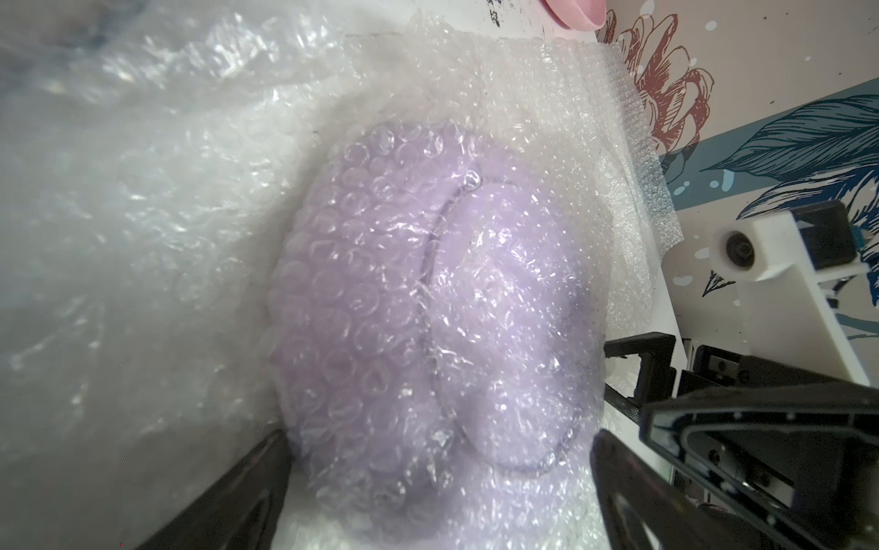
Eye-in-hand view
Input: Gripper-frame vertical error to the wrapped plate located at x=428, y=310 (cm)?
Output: 3.2 cm up.
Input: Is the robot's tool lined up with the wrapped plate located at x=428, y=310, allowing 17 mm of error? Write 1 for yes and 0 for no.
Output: 0
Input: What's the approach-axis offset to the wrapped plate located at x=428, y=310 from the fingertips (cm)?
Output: About 2.0 cm.
